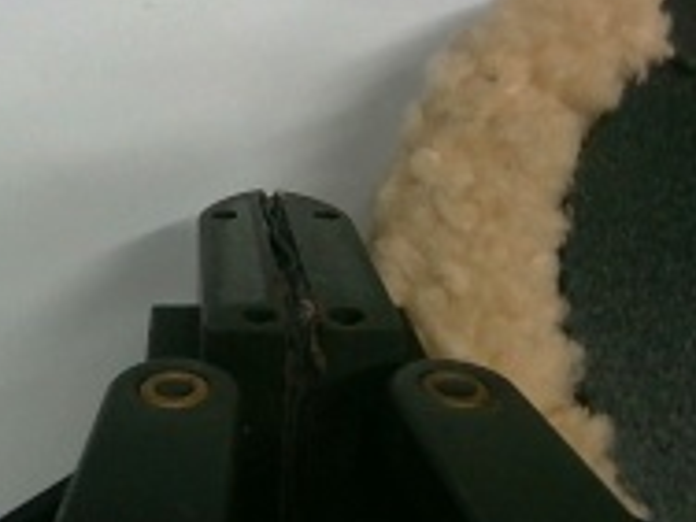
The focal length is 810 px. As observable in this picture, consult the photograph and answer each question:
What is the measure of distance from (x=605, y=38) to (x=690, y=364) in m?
0.046

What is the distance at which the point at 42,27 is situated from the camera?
0.127 meters

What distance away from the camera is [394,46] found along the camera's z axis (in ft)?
0.446

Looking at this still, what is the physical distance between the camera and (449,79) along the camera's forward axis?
11.5cm

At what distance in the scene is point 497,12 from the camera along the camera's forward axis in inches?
4.86

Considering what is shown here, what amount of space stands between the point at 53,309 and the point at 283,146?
43 mm

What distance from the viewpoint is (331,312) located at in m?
0.083

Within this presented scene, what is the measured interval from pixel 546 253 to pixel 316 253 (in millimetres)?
32

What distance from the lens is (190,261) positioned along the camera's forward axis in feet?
0.379

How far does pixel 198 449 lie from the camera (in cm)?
6.4

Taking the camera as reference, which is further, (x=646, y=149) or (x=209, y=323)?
(x=646, y=149)

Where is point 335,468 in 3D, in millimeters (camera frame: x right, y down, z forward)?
(-2, 20, 81)

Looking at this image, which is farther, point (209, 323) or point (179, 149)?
point (179, 149)

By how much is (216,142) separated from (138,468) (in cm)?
7.1

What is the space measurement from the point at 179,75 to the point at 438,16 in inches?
1.78

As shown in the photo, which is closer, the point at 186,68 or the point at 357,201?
the point at 357,201

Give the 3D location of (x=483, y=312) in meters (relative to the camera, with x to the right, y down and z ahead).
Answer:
(0.016, 0.006, 0.103)

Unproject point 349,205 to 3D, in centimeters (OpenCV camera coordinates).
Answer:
(0.0, -0.7, 10.5)

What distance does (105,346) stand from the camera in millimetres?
108

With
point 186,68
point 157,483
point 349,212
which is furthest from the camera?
point 186,68

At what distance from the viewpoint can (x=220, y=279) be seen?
0.281 ft

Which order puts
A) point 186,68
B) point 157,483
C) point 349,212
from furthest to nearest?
point 186,68 > point 349,212 > point 157,483
